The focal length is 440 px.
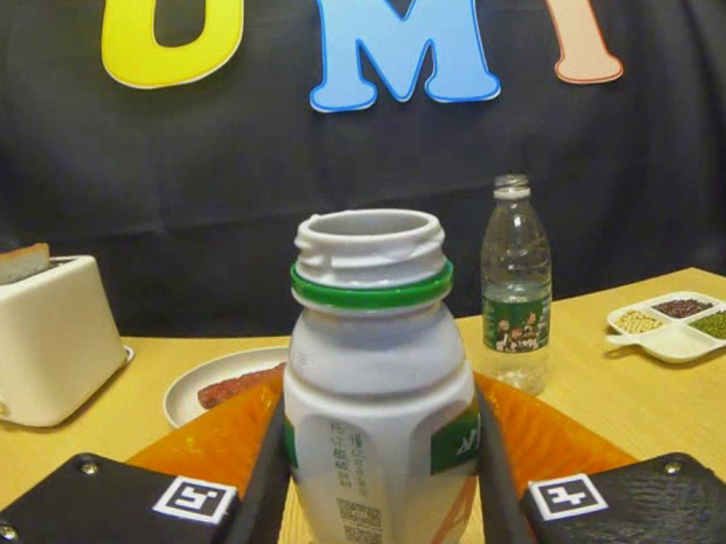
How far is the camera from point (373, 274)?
0.305 feet

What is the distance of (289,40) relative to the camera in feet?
2.03

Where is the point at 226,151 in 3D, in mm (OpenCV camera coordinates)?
(-220, -213, 650)

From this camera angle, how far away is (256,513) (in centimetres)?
7.6

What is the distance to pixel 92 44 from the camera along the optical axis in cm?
56.9

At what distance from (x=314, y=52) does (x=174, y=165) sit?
12.31 inches

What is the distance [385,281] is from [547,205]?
722 millimetres

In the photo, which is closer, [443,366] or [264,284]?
[443,366]

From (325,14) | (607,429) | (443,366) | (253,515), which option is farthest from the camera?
(325,14)

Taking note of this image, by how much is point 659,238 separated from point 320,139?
0.71m

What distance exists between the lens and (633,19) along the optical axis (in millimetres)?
636

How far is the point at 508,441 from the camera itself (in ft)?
0.33

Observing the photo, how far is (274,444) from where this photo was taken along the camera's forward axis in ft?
0.35

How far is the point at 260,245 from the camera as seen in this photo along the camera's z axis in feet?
2.27

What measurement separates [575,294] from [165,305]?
746 millimetres

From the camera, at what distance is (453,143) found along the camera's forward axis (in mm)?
687

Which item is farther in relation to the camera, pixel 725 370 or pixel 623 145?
pixel 623 145

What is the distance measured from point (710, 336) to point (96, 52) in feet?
3.32

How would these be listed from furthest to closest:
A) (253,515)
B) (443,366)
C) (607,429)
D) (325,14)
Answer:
(325,14), (607,429), (443,366), (253,515)

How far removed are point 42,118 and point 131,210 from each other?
0.897 feet

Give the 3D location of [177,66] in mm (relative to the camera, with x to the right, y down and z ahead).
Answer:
(-318, -377, 605)

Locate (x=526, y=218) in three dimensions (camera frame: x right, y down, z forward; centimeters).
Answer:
(12.8, -4.5, 32.5)

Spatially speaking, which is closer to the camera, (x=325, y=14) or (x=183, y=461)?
(x=183, y=461)
